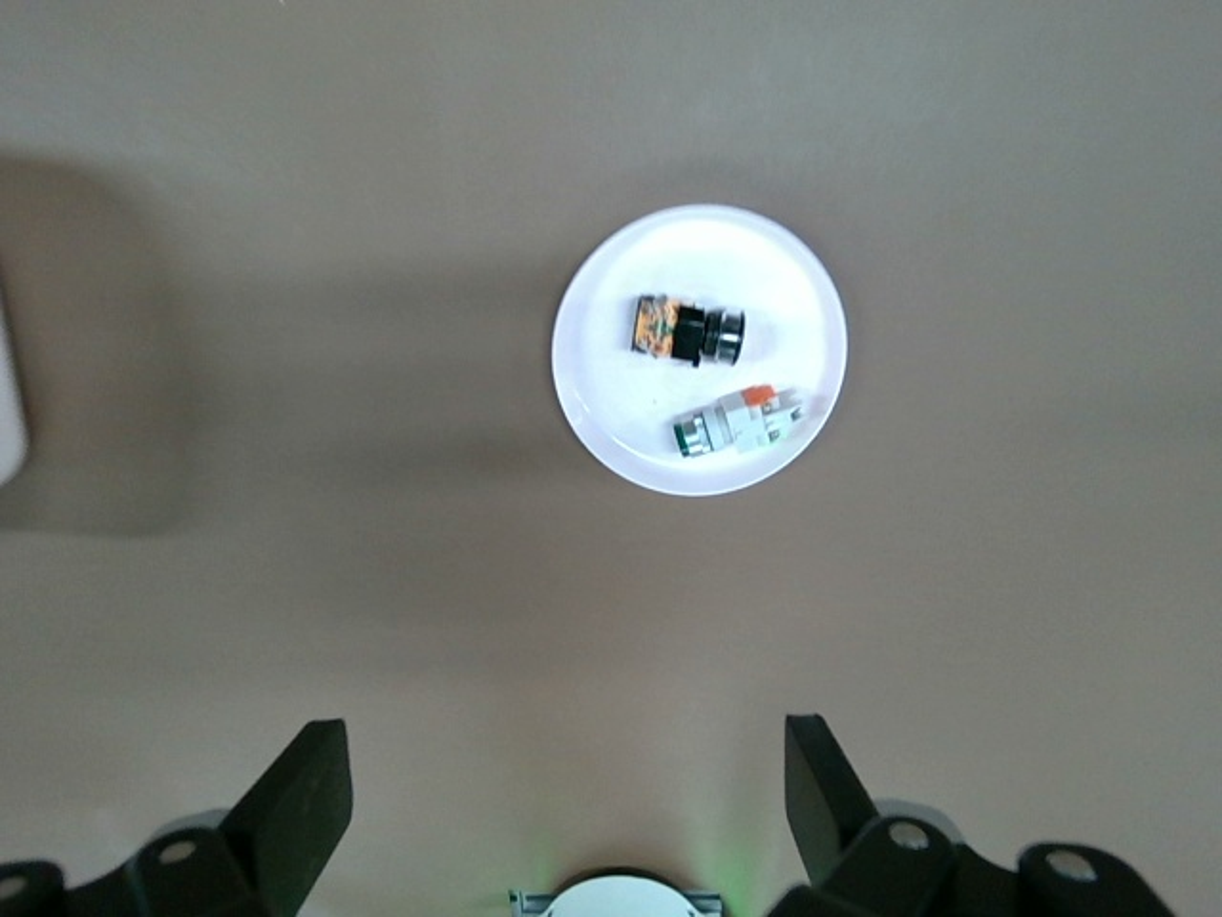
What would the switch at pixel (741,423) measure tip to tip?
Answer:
I'd say 8.7 centimetres.
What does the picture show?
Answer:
A robot gripper is facing a round white dish that holds two small electrical components on a plain greyish-brown surface.
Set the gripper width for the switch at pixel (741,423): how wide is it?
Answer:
Something like 3.8 centimetres.
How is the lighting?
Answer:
Dim and uneven, with soft shadows and an overexposed white area.
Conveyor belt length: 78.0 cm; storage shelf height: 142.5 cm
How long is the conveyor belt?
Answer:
78.0 cm
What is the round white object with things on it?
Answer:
It is a shallow white dish or plate.
